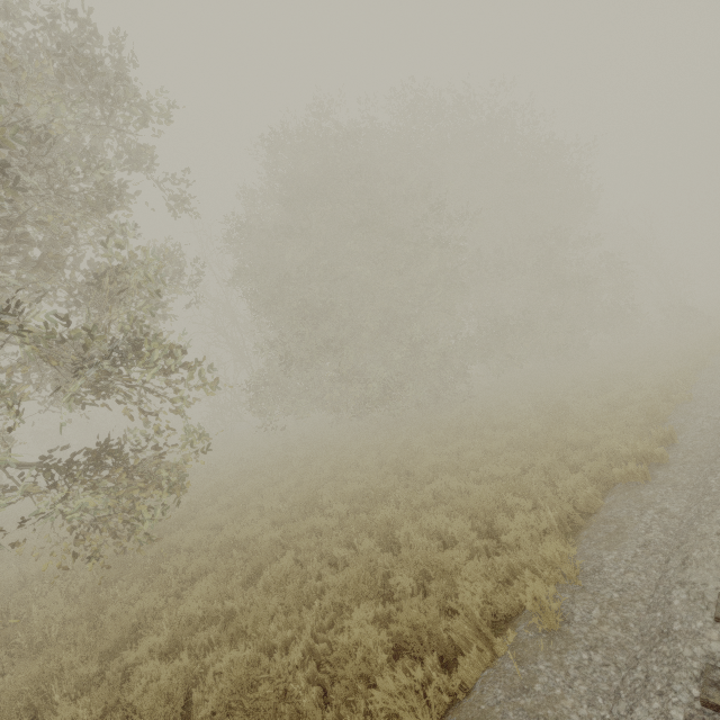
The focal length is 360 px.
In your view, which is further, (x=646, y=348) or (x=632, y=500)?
(x=646, y=348)

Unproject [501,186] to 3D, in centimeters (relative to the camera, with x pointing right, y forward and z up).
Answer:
(879, 2242, 1083)

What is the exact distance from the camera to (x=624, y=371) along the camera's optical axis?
15711mm

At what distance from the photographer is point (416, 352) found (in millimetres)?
17922

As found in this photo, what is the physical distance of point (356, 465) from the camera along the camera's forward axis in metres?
12.9

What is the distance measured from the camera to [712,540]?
4.46 meters

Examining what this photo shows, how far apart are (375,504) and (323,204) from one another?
1384cm

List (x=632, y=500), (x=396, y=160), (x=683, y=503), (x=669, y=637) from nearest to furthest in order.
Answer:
(x=669, y=637)
(x=683, y=503)
(x=632, y=500)
(x=396, y=160)

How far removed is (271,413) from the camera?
1820 cm

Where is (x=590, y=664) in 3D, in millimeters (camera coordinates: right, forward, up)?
(2213, 3463, -2927)

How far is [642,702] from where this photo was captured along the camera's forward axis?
9.66 feet

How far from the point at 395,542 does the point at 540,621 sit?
3.80m

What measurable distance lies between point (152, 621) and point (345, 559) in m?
3.40

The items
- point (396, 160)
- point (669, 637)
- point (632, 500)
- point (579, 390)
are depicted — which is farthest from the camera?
point (396, 160)

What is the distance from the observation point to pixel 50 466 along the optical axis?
6.54 meters

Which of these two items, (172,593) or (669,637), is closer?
(669,637)

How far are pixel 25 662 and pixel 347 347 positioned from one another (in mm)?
11741

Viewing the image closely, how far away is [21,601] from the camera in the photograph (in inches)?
310

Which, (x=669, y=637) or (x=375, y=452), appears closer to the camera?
(x=669, y=637)

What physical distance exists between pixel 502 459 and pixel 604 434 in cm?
268

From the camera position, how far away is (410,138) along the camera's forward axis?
2011 centimetres

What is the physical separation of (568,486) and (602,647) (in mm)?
4386
